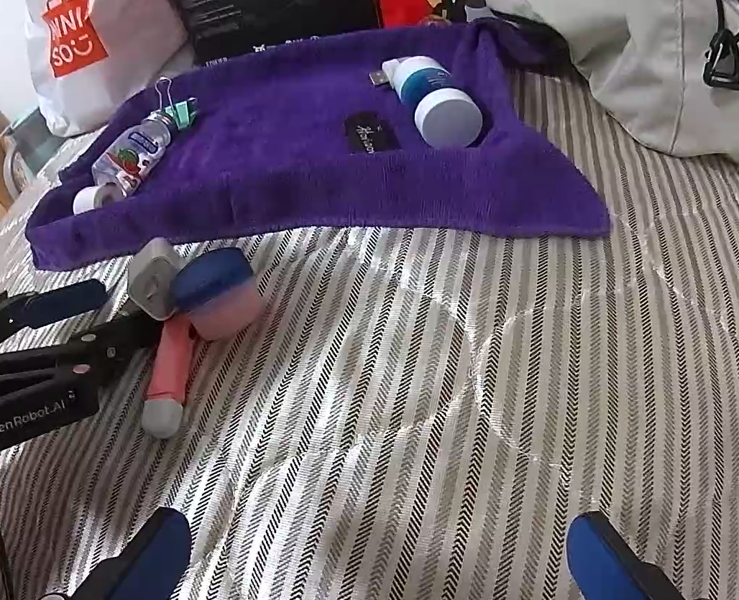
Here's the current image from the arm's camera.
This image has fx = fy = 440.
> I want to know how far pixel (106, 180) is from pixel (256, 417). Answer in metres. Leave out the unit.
0.232
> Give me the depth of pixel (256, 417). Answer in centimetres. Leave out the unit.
16.4
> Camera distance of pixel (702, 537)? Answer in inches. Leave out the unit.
4.1
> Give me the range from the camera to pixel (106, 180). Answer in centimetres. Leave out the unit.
27.7
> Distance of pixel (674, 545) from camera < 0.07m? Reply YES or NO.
NO
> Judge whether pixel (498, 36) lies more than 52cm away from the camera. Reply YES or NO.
NO
